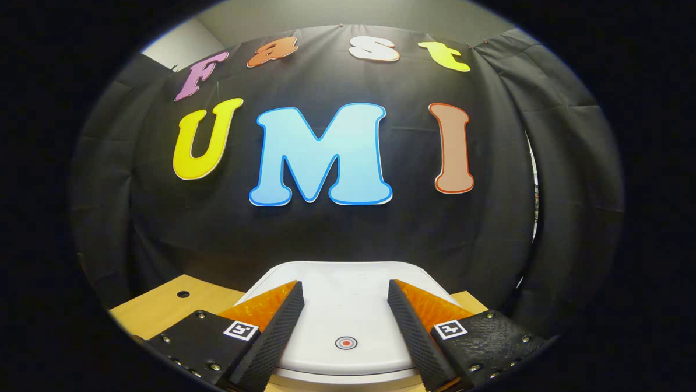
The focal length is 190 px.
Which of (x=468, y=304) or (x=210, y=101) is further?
(x=210, y=101)

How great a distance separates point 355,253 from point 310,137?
35.0 centimetres

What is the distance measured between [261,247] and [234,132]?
0.39 metres

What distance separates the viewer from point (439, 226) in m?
0.47

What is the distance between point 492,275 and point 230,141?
3.218 feet

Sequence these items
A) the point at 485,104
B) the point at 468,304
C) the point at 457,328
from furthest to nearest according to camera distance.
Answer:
1. the point at 485,104
2. the point at 468,304
3. the point at 457,328

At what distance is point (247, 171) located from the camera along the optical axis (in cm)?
44.4

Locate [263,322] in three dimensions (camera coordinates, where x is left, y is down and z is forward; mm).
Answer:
(47, 79, 73)

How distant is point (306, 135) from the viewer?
42.9 centimetres

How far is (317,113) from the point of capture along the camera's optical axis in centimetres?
44.2

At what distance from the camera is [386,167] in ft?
1.43

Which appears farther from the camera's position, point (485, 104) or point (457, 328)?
point (485, 104)

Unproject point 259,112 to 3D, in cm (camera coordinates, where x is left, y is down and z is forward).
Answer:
(25.8, -28.0, 44.9)

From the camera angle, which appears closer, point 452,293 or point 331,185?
point 331,185

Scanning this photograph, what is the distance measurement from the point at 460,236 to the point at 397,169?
30.7cm

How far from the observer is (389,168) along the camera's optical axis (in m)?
0.44

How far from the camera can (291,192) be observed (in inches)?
17.01

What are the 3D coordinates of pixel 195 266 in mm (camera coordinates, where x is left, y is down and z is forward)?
(571, 289, 467)

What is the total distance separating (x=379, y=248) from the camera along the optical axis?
0.46 m

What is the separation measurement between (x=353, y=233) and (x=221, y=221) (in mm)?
389

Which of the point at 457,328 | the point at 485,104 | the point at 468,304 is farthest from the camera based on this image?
the point at 485,104

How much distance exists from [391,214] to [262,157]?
1.210 ft

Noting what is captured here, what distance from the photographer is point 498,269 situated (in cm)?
43.3
